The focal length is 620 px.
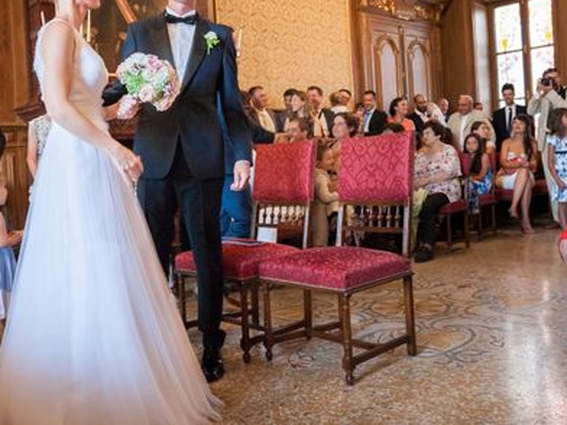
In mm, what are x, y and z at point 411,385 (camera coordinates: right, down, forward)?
(516, 694, 2566)

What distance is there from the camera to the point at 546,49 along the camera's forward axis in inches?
413

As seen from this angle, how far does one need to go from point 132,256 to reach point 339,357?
1270mm

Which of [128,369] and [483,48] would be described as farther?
[483,48]

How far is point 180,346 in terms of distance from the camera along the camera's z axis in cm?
221

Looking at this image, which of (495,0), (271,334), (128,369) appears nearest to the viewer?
(128,369)

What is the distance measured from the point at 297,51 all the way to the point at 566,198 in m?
4.02

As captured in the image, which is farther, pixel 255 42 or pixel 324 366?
pixel 255 42

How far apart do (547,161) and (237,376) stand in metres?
4.53

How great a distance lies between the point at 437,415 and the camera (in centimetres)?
225

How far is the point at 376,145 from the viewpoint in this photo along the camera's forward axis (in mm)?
3208

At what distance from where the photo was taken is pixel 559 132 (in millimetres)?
5802

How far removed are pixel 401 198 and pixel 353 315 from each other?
0.94 m

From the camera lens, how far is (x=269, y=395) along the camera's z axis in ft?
8.26

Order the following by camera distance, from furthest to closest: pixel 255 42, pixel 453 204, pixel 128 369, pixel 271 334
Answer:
1. pixel 255 42
2. pixel 453 204
3. pixel 271 334
4. pixel 128 369

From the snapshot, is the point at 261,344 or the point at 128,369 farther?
the point at 261,344

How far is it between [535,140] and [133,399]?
7.22 meters

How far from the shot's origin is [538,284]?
430 centimetres

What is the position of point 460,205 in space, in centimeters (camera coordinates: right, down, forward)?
(174, -7, 612)

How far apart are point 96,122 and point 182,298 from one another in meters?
1.25

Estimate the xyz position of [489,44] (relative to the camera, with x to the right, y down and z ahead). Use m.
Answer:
(3.71, -3.04, 11.07)

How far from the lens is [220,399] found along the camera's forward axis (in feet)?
8.08

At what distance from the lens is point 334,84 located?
8.93 m
